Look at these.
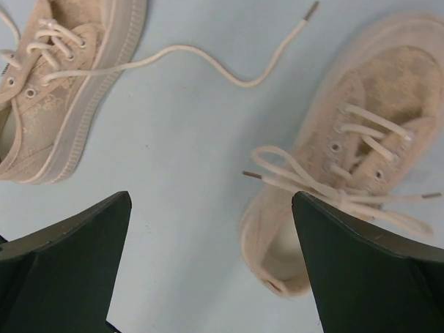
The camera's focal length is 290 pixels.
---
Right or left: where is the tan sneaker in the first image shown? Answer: left
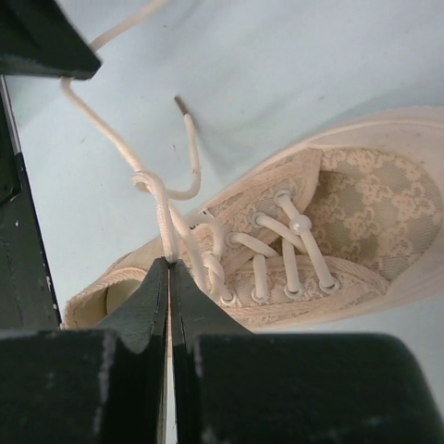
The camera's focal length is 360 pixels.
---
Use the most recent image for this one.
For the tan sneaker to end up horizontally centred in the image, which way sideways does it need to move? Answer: left
